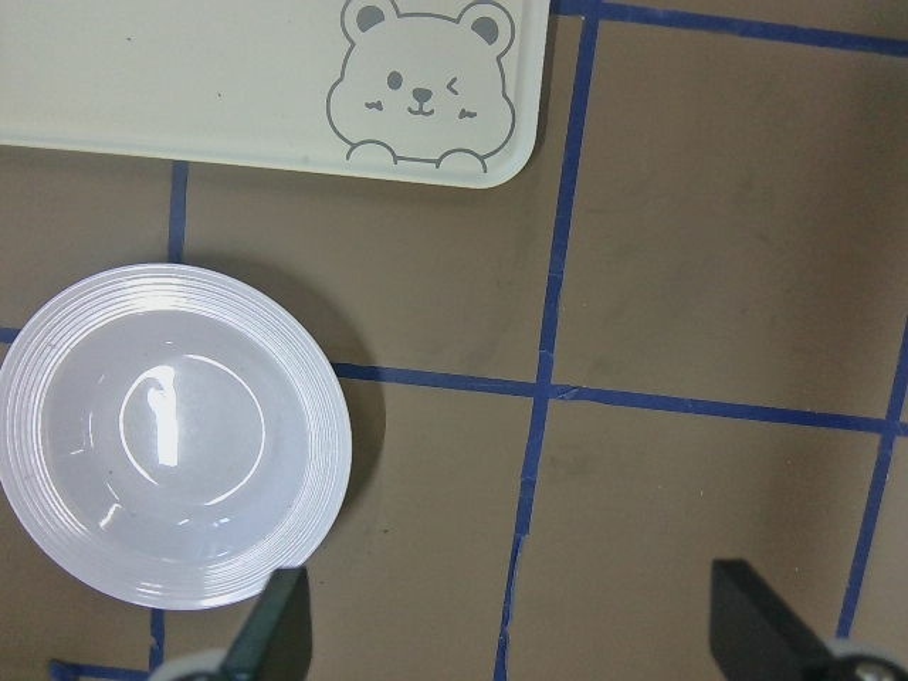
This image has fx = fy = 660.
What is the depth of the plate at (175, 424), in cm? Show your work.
Physical size ~ 22.2 cm
Opposite edges: (175, 266), (175, 607)
Size in the image = 607 - 266 = 341 px
Depth = focal length * physical size / size in the image = 660 * 22.2 / 341 = 43.0 cm
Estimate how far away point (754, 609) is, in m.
0.125
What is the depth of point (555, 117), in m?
0.408
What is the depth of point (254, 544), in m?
0.433
